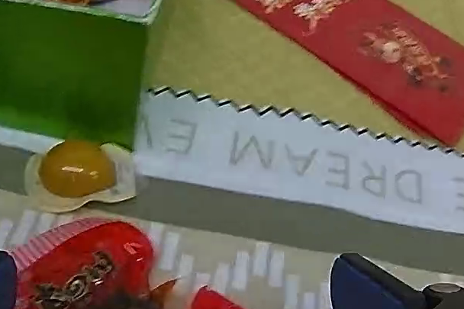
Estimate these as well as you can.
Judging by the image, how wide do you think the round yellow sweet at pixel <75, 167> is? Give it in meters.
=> Something like 0.028 m.
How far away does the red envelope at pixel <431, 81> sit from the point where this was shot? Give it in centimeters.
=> It's 30.2 cm away.
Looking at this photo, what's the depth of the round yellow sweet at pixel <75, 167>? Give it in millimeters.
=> Maybe 214 mm.
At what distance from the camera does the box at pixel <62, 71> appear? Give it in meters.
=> The camera is 0.210 m from the box at pixel <62, 71>.
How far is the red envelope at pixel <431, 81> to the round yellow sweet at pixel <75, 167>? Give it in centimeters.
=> About 20.7 cm.
